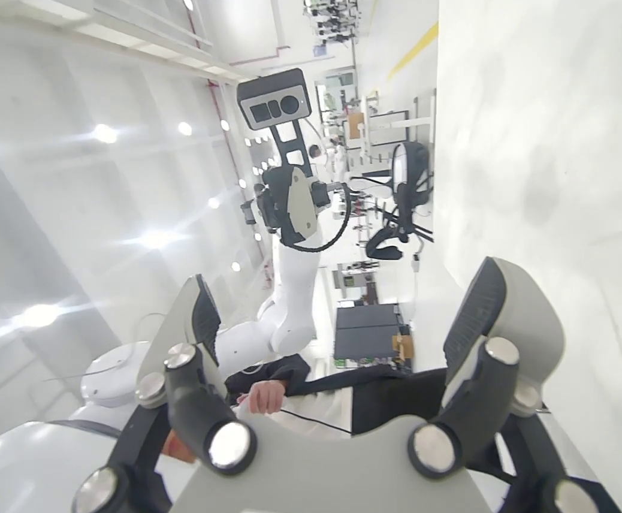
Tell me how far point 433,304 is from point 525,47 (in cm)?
318.1

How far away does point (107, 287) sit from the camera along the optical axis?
169.03 inches

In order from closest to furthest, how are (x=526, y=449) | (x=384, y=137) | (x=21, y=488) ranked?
(x=526, y=449)
(x=21, y=488)
(x=384, y=137)

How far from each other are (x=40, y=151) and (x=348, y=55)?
17.913 ft

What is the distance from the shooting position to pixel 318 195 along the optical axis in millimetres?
249

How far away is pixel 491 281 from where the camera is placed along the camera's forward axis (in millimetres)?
83

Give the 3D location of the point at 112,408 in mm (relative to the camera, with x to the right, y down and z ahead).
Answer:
(-291, 225, 424)

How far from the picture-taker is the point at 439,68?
0.373 m

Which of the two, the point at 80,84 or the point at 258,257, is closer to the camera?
the point at 80,84

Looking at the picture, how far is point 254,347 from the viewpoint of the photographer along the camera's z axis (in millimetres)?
524

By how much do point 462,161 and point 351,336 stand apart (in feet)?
14.779

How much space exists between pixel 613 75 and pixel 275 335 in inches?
20.38

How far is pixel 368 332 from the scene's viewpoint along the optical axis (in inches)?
178.20

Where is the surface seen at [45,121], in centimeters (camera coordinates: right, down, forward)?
(-338.4, -173.4, 377.0)

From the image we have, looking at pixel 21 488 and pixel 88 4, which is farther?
pixel 88 4

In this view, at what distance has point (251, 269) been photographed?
23.007ft

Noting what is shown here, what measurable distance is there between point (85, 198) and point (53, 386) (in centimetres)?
263.2

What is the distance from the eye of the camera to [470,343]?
76mm

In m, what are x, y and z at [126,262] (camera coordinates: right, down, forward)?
(-2.897, 0.100, 4.514)

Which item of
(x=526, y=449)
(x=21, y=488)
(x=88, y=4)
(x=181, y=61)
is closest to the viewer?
(x=526, y=449)

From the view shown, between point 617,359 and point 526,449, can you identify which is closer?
point 526,449

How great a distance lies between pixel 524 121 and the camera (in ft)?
0.647

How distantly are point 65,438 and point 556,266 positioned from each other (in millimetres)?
524
